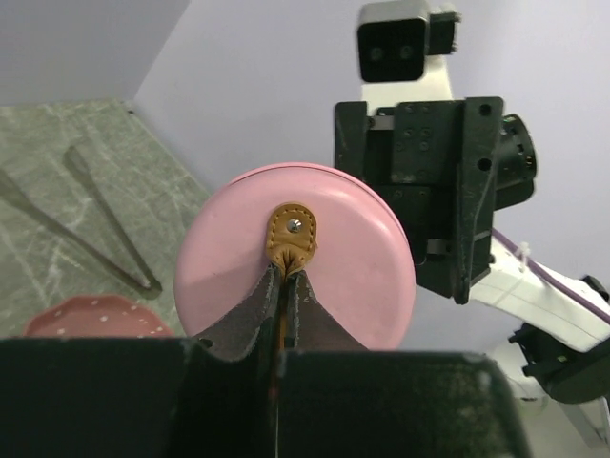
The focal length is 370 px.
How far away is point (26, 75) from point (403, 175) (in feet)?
2.059

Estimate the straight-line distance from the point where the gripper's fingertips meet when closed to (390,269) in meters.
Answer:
0.041

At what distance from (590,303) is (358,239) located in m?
0.361

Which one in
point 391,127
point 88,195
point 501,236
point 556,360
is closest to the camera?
point 391,127

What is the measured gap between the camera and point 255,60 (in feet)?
2.365

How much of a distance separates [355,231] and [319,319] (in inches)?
2.52

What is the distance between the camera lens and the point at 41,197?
526 mm

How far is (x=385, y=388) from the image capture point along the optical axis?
0.031m

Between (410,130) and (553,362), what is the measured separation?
37.0 centimetres

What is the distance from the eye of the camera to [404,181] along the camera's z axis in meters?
0.234

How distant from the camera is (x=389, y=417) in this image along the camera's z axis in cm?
2.9

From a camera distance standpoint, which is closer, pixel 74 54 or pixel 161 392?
pixel 161 392

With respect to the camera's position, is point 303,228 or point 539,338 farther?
point 539,338

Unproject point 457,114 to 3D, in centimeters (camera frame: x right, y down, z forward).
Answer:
(9.1, -6.9, 22.0)

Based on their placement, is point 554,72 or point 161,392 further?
point 554,72

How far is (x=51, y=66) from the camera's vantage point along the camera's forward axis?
591mm

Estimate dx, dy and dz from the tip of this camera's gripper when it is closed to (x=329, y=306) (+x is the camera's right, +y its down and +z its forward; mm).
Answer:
(16, 13, 5)

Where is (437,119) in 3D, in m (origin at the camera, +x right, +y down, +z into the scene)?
(0.081, -0.067, 0.223)

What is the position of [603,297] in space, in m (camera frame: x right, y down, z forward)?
(0.333, 0.073, 0.410)

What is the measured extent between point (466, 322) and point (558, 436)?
0.965 feet

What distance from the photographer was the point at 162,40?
2.448 ft

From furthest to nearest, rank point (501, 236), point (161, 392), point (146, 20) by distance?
point (146, 20) → point (501, 236) → point (161, 392)

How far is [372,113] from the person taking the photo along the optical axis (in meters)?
0.252

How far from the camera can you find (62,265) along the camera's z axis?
1.597 ft

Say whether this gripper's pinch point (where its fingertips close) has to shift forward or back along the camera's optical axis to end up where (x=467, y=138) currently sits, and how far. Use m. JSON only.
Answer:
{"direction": "forward", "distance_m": 0.056}

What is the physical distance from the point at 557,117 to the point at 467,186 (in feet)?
1.850

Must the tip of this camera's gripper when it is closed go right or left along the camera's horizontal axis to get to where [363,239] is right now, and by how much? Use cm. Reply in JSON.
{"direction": "right", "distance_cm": 3.0}
